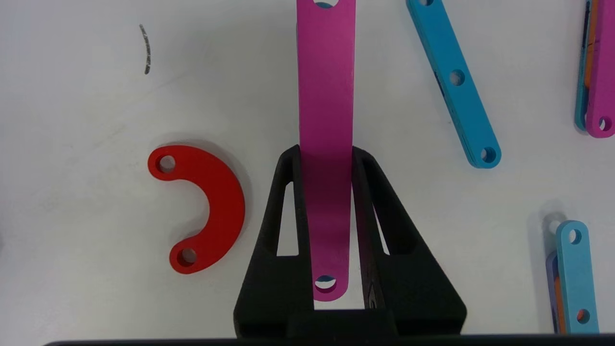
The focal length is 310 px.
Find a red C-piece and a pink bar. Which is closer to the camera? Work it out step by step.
Red C-piece: at (199, 168), depth ≈ 16.6 cm
Pink bar: at (325, 24), depth ≈ 11.0 cm
Compare the depths: 11.0 < 16.6
Closer to the camera: pink bar
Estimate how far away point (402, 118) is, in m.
0.189
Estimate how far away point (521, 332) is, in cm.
19.6
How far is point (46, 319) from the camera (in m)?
0.161
